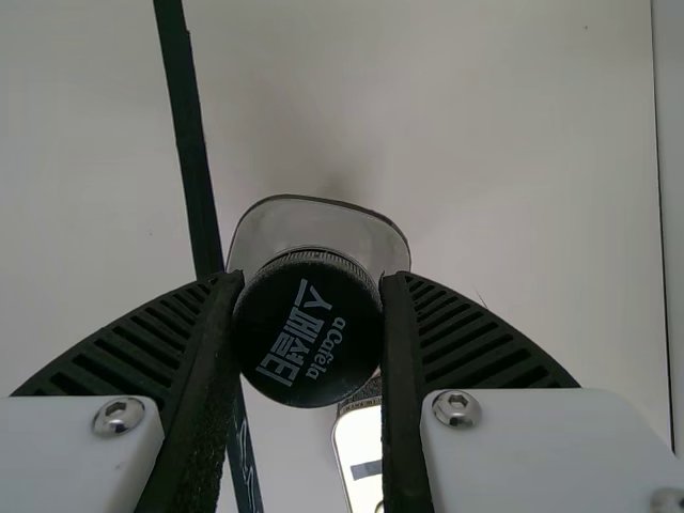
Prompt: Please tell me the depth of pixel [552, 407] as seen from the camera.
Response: 6.3 cm

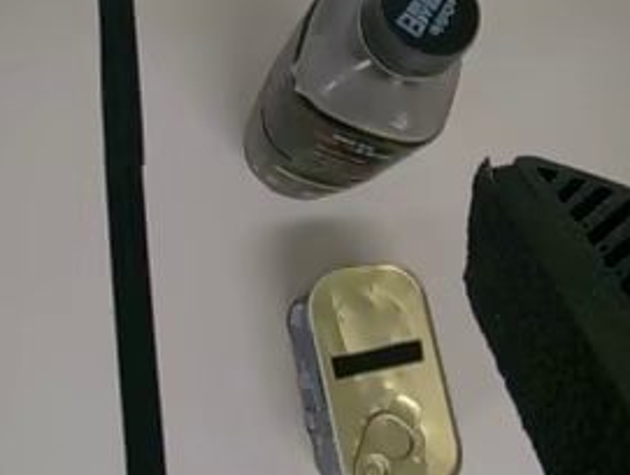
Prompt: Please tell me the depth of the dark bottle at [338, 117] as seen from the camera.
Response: 35.5 cm

